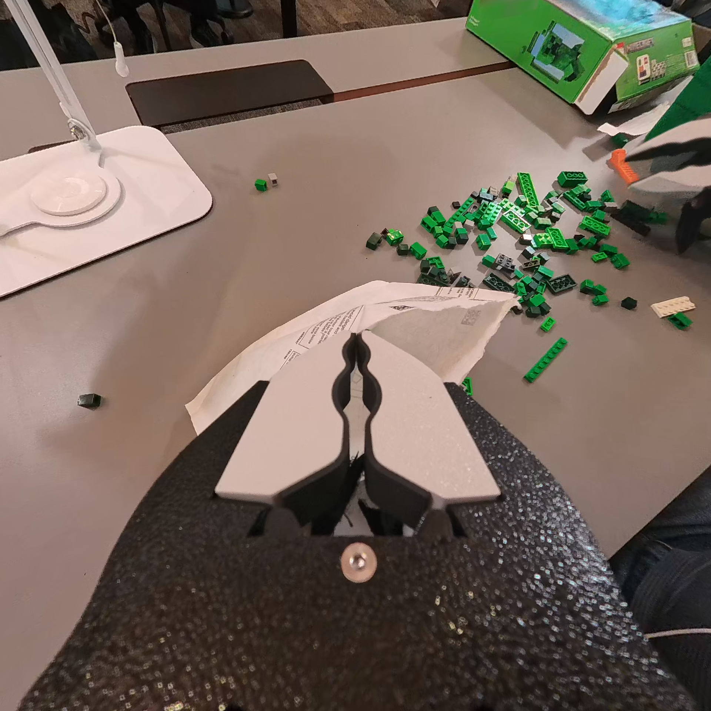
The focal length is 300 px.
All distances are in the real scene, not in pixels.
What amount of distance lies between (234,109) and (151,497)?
1.611ft

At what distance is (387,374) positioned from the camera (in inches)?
3.90

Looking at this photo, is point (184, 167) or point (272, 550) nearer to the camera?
point (272, 550)

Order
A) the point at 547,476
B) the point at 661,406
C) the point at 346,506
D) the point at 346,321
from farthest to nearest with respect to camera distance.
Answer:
the point at 661,406, the point at 346,506, the point at 346,321, the point at 547,476

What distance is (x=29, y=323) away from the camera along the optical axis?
0.806ft

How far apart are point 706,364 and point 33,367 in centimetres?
60.8

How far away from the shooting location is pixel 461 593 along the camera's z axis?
46 mm

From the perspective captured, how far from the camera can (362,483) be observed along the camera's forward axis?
22.3 centimetres

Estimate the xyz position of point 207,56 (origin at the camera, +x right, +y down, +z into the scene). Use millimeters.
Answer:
(-213, -431, 429)

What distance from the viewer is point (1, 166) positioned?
0.991 ft

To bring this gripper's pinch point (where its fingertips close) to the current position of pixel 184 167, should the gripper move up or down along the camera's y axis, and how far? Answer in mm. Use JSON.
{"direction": "up", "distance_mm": 200}

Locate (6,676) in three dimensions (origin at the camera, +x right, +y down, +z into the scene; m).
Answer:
(-0.193, 0.177, 0.164)

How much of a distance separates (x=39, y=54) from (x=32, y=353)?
0.256 m

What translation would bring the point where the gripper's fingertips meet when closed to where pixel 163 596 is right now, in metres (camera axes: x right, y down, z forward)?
(-0.030, 0.046, -0.098)

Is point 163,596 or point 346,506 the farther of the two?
point 346,506

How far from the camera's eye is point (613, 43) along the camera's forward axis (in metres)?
0.409

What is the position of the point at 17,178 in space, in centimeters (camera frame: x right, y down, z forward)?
(-33.8, -17.7, 29.9)

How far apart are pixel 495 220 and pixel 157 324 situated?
374 millimetres

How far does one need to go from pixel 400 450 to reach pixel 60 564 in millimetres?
250

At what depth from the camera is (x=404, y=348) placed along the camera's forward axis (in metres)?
0.147

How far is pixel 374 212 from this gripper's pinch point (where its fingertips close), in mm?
250

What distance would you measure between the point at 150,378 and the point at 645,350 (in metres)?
0.460

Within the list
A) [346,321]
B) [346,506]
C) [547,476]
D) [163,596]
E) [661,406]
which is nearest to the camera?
[163,596]

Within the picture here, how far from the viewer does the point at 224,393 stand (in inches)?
9.18

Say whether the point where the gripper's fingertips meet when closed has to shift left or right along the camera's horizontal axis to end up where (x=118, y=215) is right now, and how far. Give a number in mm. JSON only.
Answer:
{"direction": "left", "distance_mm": 235}

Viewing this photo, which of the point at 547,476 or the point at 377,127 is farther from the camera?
the point at 377,127

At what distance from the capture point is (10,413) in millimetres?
218
